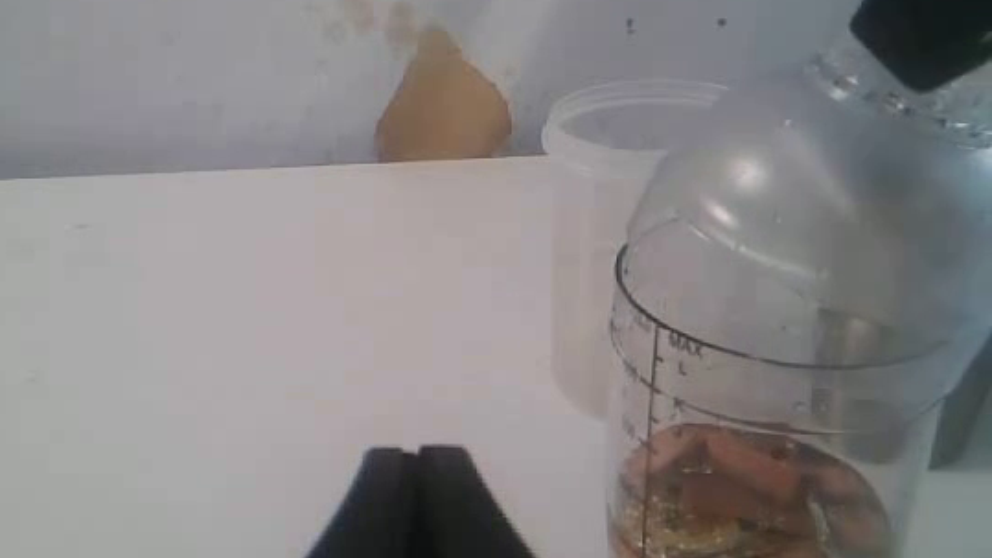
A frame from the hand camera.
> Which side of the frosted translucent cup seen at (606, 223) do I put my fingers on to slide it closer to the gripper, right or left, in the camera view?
Right
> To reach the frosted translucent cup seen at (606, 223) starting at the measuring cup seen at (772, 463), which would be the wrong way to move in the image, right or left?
Right
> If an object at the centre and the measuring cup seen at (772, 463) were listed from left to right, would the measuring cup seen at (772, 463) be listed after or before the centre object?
After
